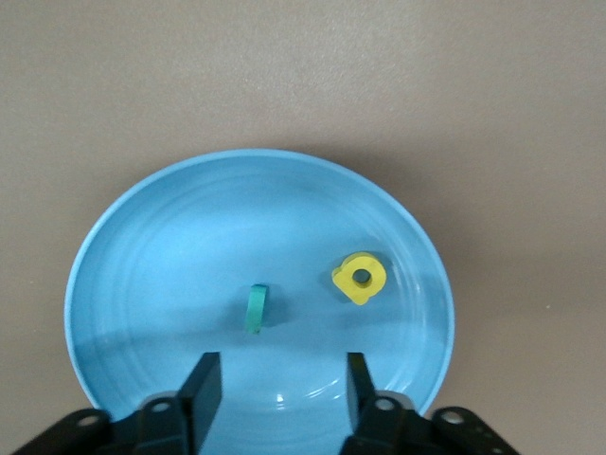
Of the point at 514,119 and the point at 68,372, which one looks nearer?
the point at 514,119

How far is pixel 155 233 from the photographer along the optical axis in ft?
0.610

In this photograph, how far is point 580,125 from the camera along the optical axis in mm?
184

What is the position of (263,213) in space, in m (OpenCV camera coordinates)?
(-0.021, -0.009, 0.187)

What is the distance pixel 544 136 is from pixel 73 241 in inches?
9.91

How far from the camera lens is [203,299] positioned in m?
0.201

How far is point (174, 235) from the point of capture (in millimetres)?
189

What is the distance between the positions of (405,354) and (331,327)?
0.045 m

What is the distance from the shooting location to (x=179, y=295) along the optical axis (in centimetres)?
20.0

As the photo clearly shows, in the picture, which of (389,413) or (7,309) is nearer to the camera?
(389,413)

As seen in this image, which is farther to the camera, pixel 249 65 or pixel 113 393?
pixel 113 393

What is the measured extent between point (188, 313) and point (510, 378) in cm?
20.1

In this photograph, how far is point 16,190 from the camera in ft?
0.607

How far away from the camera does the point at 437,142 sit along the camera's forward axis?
18.5 centimetres

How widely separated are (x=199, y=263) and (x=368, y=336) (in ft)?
0.337

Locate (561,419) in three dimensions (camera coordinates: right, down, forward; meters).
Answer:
(0.167, 0.123, 0.238)

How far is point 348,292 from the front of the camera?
0.194 meters

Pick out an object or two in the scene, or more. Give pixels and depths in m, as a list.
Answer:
- blue plate (151, 257): 0.192 m
